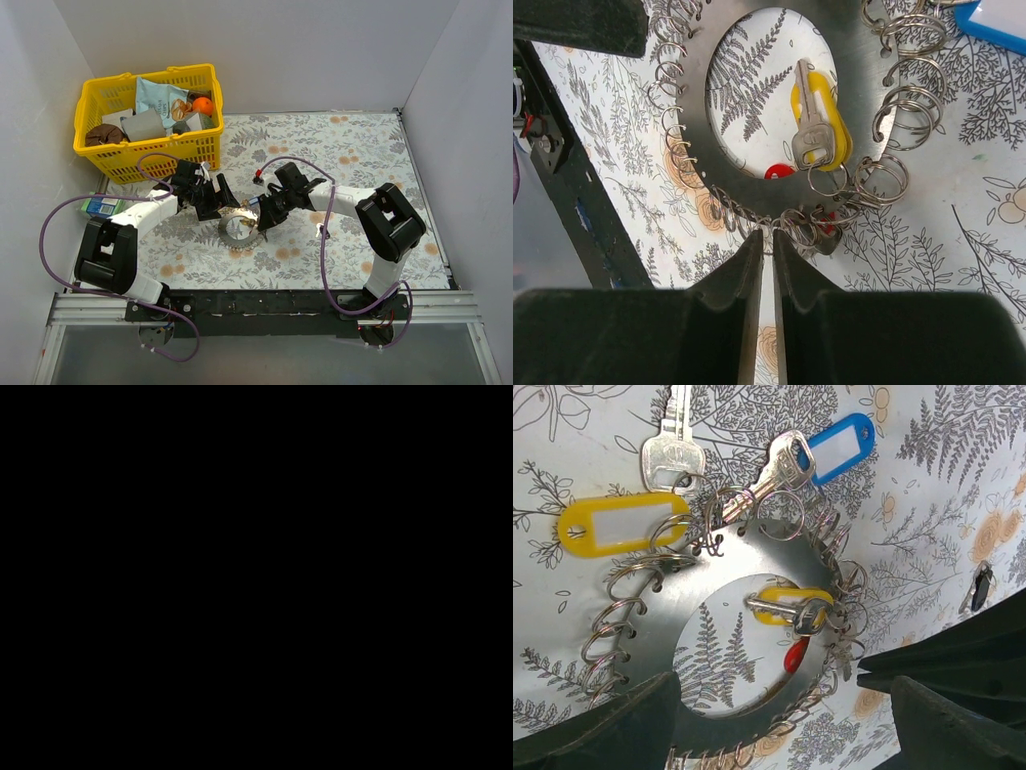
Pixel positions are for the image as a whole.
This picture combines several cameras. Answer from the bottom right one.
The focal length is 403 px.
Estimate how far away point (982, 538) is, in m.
0.343
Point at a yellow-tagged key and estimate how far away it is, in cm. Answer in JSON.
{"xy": [621, 523], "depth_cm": 15.0}
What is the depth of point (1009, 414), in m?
0.286
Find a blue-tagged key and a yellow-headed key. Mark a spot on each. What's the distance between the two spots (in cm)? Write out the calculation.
Blue-tagged key: at (842, 446), depth ≈ 19.9 cm
Yellow-headed key: at (791, 605), depth ≈ 22.2 cm
Gap across the image ≈ 8.1 cm
Depth gap = 22.2 − 19.9 = 2.3 cm
Straight-line distance = √(gap across the image² + depth gap²) = √(8.1² + 2.3²) = 8.4 cm
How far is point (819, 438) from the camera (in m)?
0.189
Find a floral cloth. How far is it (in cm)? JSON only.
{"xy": [549, 446], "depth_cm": 12.6}
